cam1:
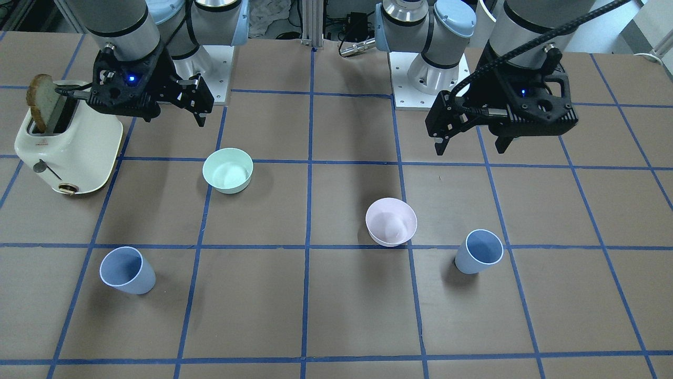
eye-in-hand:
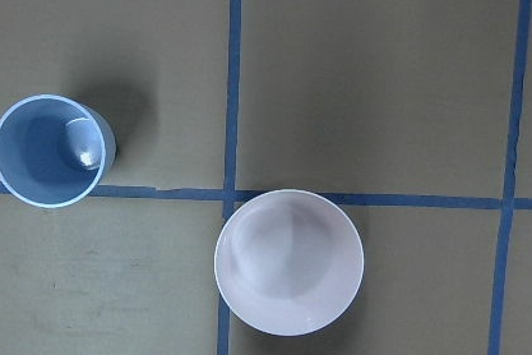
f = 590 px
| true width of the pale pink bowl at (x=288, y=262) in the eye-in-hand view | 0.120 m |
